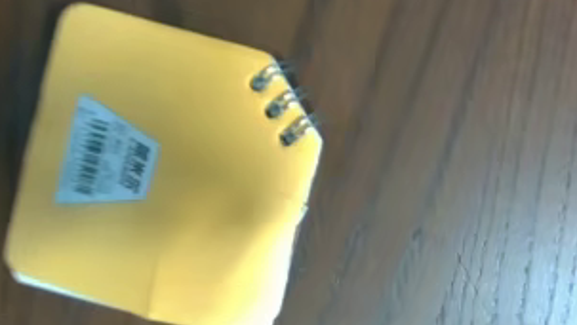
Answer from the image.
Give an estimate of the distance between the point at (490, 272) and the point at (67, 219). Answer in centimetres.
12.6 centimetres
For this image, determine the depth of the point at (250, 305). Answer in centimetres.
17.1 centimetres
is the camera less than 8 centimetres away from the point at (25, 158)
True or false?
False
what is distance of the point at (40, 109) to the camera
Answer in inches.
6.8 inches
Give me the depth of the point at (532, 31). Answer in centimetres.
18.7 centimetres
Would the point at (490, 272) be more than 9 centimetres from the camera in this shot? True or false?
True
